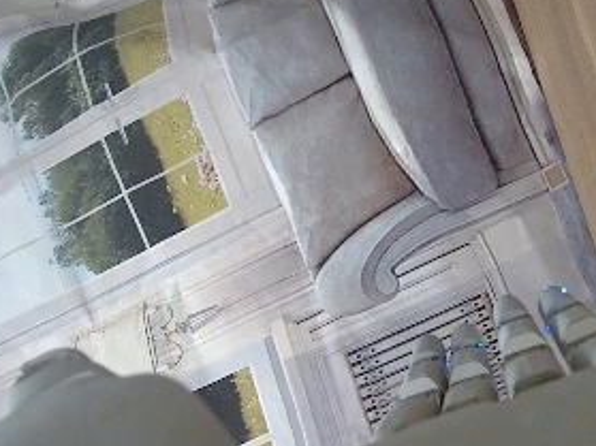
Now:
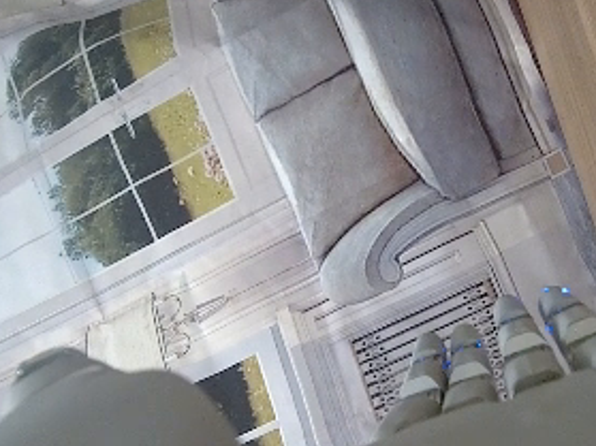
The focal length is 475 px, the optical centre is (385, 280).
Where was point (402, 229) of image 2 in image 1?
[399, 240]
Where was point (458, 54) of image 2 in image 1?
[456, 65]
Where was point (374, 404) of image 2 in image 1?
[369, 418]
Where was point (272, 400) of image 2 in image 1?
[265, 413]
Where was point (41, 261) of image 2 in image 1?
[31, 268]
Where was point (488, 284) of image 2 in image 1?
[485, 297]
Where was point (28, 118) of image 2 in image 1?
[19, 122]
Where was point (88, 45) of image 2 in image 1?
[81, 49]
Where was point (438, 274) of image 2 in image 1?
[435, 286]
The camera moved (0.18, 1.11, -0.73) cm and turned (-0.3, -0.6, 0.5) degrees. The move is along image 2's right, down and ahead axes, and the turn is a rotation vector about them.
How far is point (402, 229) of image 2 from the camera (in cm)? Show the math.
Same point in image 1: (399, 240)
Lens distortion: small
Corrected for the turn = (399, 240) rotated by (0.3, 0.6, -0.5) degrees = (404, 237)
Shift in y = 237 − 229 = 8 px, too small to triangulate
Estimated depth ≈ 62.2 cm
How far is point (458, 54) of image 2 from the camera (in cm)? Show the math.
Same point in image 1: (456, 65)
Lens distortion: small, but non-square pixels can throw off triangulation
Estimated depth ≈ 62.1 cm
